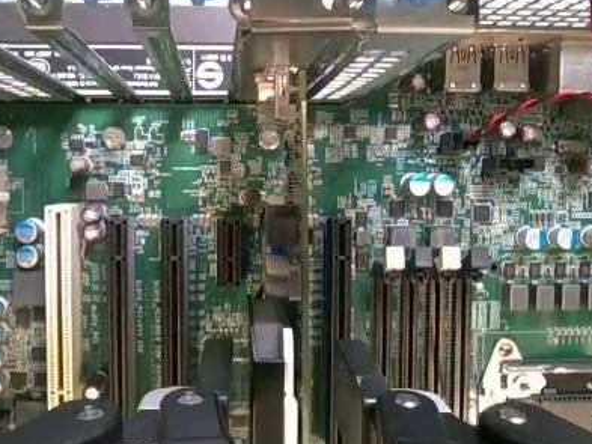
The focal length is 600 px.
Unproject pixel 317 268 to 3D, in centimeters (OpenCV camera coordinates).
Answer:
(0.8, 1.8, 23.1)

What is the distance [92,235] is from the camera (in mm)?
212

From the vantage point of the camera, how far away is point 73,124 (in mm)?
216

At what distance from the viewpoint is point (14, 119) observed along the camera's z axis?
21.3 centimetres

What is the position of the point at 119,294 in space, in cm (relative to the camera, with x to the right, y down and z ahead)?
(-6.5, 2.7, 21.4)

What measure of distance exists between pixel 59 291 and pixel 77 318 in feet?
0.04

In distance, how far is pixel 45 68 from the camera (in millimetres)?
155

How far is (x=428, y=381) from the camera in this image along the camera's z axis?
235 millimetres

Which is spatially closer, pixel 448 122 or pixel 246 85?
pixel 246 85

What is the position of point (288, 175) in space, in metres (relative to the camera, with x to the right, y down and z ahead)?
(-0.003, -0.018, 0.224)

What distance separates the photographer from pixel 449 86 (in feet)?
0.71

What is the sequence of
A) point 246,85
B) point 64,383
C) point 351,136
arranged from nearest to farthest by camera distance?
point 246,85, point 64,383, point 351,136

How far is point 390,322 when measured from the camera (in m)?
0.23

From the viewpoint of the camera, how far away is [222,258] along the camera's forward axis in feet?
0.72

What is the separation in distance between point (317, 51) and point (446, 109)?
0.11 metres

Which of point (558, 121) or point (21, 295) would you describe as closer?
point (21, 295)

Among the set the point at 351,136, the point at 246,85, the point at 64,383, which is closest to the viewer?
the point at 246,85

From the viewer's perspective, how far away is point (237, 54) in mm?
140

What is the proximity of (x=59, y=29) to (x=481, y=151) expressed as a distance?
171mm

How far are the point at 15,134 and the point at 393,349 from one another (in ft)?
0.54

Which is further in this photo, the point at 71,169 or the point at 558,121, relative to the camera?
the point at 558,121

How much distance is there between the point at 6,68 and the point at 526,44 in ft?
0.57
